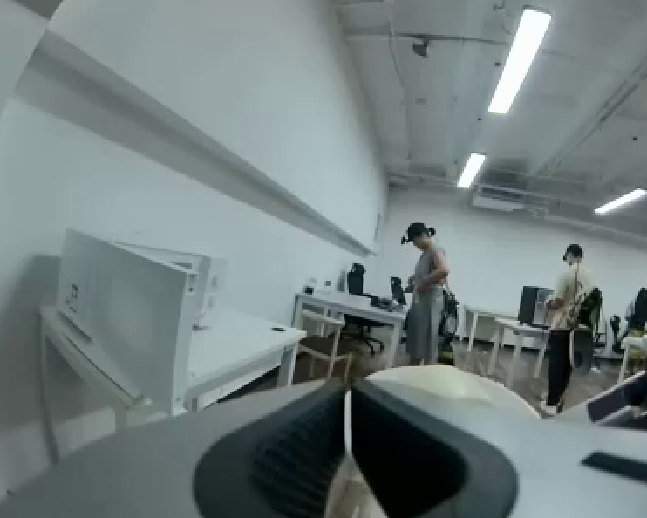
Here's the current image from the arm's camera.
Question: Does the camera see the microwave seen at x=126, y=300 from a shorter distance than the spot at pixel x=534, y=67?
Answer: Yes

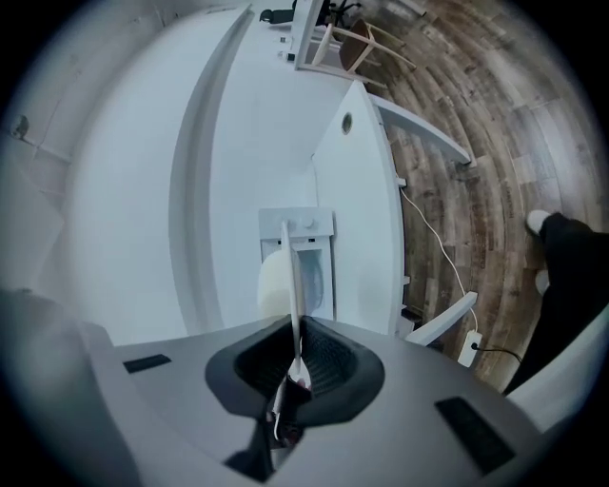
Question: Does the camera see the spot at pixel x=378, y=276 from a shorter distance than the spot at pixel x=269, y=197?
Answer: Yes

